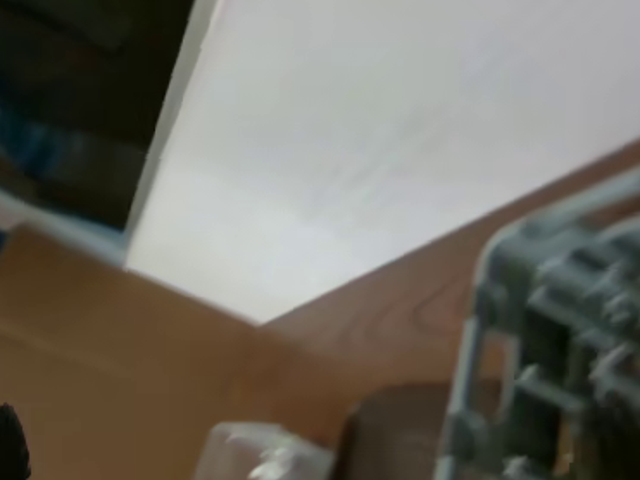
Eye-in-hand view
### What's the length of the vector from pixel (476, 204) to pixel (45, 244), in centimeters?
96.2 cm

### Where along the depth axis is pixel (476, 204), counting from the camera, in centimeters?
62.6 cm

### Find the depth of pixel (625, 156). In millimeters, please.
476 mm

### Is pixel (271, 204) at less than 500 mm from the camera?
Nope

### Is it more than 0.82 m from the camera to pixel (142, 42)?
Nope

